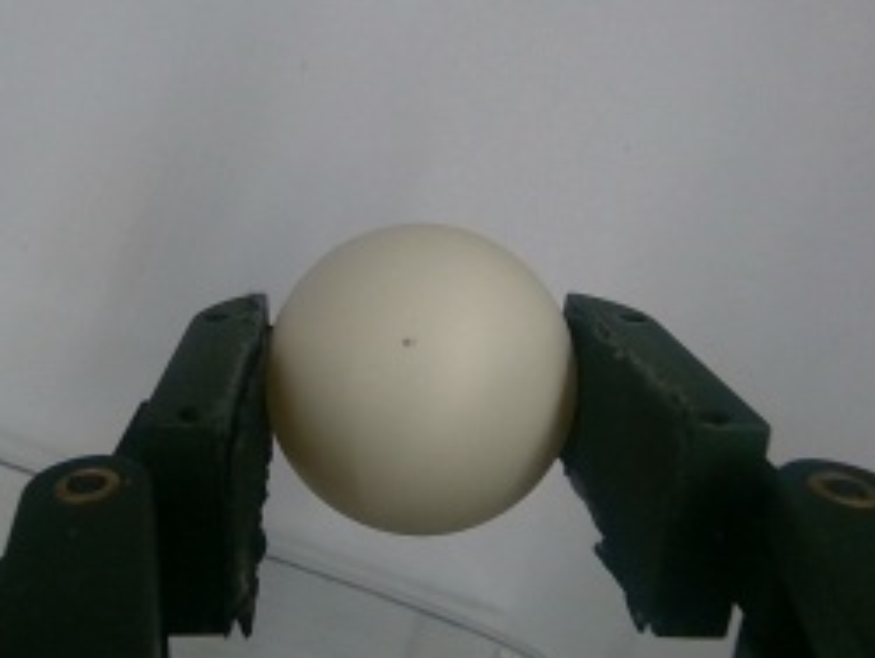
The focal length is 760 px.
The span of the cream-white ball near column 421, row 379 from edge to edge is 1.3 in.
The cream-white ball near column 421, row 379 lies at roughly 2.9 in from the camera.
